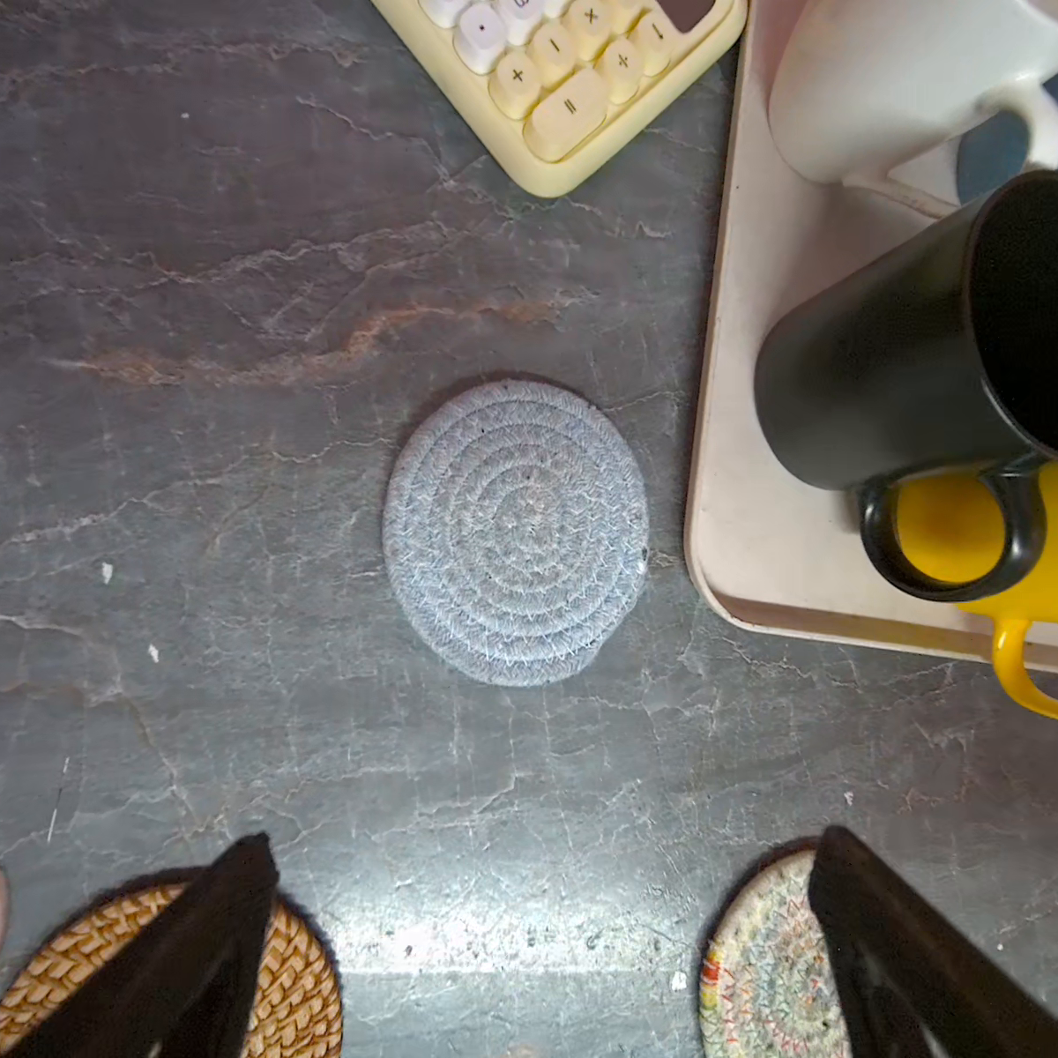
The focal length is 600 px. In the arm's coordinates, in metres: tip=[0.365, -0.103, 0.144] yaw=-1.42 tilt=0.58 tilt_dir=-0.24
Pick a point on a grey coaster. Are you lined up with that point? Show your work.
Grey coaster: at (517, 519)
Where the gripper would land: (449, 693)
Offset right in the image ~ 0.024 m
Offset up in the image ~ 0.061 m
Image right, in the arm's axes = (cos(yaw), sin(yaw)) = (cos(-1.42), sin(-1.42)) = (0.150, -0.989)
Image up, in the arm's axes = (-sin(yaw), cos(yaw)) = (0.989, 0.150)
Move = offset right * image right + offset up * image up = 0.024 * (0.150, -0.989) + 0.061 * (0.989, 0.150) = (0.064, -0.015) m
New position = tip + move = (0.365, -0.103) + (0.064, -0.015) = (0.429, -0.118) m
Length of the move = sqrt(0.064**2 + (-0.015)**2) = 0.066 m
Lined up (within 0.02 m)? 0.066 >= 0.02, so no
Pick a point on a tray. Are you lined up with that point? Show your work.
Tray: at (775, 556)
Where the gripper would land: (449, 693)
Offset right in the image ~ 0.140 m
Offset up in the image ~ 0.049 m
Image right, in the arm's axes = (cos(yaw), sin(yaw)) = (cos(-1.42), sin(-1.42)) = (0.150, -0.989)
Image up, in the arm's axes = (-sin(yaw), cos(yaw)) = (0.989, 0.150)
Move = offset right * image right + offset up * image up = 0.140 * (0.150, -0.989) + 0.049 * (0.989, 0.150) = (0.069, -0.131) m
New position = tip + move = (0.365, -0.103) + (0.069, -0.131) = (0.434, -0.234) m
Length of the move = sqrt(0.069**2 + (-0.131)**2) = 0.148 m
Lined up (within 0.02 m)? 0.148 >= 0.02, so no
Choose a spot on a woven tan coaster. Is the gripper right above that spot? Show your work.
Woven tan coaster: at (299, 1008)
Where the gripper would land: (449, 693)
Offset right in the image ~ -0.050 m
Offset up in the image ~ -0.096 m
Image right, in the arm's axes = (cos(yaw), sin(yaw)) = (cos(-1.42), sin(-1.42)) = (0.150, -0.989)
Image up, in the arm's axes = (-sin(yaw), cos(yaw)) = (0.989, 0.150)
Move = offset right * image right + offset up * image up = -0.050 * (0.150, -0.989) + (-0.096) * (0.989, 0.150) = (-0.102, 0.035) m
New position = tip + move = (0.365, -0.103) + (-0.102, 0.035) = (0.263, -0.068) m
Length of the move = sqrt((-0.102)**2 + 0.035**2) = 0.108 m
Lined up (within 0.02 m)? 0.108 >= 0.02, so no
